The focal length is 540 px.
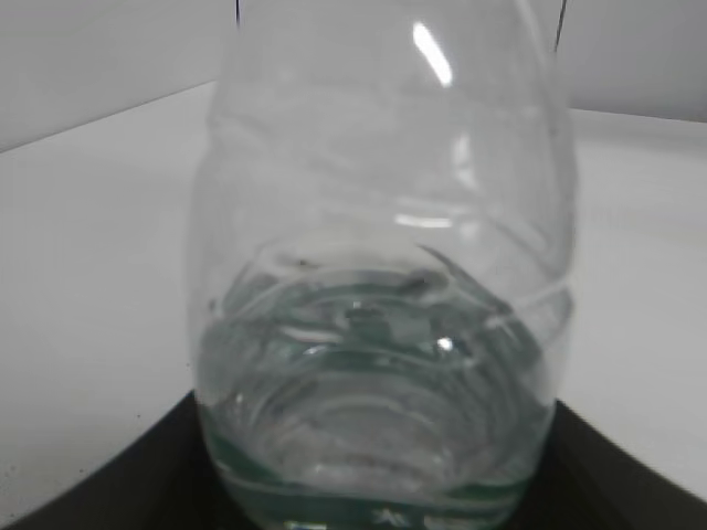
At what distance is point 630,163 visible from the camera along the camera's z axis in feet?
1.411

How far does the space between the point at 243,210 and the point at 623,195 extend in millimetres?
254

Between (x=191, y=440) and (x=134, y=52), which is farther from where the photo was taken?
(x=134, y=52)

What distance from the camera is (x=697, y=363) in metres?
0.220

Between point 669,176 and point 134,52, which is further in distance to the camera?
point 134,52

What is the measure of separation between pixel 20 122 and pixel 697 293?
0.472m

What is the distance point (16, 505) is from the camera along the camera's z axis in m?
0.153

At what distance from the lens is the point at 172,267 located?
0.274m

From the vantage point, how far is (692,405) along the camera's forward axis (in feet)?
0.652

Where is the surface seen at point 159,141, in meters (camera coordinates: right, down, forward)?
(-0.160, -0.087, 0.450)

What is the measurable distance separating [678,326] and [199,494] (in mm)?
231

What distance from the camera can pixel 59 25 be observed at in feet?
1.465

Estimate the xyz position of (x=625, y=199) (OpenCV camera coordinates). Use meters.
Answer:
(0.182, -0.032, 0.367)

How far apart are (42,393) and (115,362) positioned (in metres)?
0.025

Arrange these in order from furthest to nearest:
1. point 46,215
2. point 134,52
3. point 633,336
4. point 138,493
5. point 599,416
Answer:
point 134,52
point 46,215
point 633,336
point 599,416
point 138,493

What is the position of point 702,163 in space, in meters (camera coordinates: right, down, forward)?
(0.277, -0.066, 0.436)

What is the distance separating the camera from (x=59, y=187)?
1.174 feet

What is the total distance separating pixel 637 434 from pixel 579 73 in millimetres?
515

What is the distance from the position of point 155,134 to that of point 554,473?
1.485 feet

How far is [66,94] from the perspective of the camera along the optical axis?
46.5 cm

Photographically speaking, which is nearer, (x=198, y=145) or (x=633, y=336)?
(x=633, y=336)

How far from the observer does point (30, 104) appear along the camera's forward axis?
17.07 inches

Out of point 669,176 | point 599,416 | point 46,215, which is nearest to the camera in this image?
point 599,416
